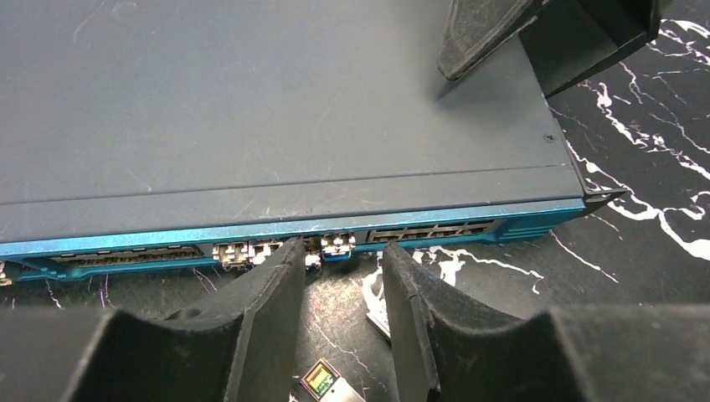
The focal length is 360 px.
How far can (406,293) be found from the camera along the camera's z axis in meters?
0.092

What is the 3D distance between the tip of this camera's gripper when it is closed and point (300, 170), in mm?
37

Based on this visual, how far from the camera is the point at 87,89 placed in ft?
0.533

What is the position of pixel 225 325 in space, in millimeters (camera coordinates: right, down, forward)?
(-21, 20, 61)

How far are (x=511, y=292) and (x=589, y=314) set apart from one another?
0.519 feet

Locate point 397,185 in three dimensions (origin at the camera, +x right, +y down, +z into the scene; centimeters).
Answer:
(2.0, -0.8, 15.0)

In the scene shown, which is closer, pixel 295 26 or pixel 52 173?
pixel 52 173

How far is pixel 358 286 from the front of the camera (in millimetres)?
175

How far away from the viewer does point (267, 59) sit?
0.175 m

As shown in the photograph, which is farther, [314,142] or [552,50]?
[552,50]

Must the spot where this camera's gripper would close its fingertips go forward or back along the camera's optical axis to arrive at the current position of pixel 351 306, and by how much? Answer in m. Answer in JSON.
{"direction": "forward", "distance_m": 0.022}

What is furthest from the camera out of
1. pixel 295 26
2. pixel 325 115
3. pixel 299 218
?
pixel 295 26

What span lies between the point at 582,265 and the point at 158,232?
201 millimetres

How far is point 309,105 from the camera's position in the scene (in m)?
0.165

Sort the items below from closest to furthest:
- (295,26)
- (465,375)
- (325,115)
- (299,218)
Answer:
(465,375)
(299,218)
(325,115)
(295,26)

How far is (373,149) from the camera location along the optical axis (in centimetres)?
15.7

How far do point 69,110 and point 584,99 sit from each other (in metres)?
0.289

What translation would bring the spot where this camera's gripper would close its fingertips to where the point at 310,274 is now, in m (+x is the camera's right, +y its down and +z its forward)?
(-0.016, 0.016, 0.027)

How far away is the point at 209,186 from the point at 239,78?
0.057 m

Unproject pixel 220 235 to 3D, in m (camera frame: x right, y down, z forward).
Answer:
(-0.049, 0.012, 0.139)

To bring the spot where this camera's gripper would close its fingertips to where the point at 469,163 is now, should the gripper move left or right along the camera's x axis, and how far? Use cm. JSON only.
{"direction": "right", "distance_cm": 5.5}

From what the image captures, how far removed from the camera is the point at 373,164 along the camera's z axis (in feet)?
0.505

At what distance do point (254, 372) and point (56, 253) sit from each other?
11.2 centimetres

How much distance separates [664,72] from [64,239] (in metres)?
0.360

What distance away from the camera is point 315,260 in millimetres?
159

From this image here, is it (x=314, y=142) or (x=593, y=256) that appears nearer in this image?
(x=314, y=142)

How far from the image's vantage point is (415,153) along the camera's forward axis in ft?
0.516
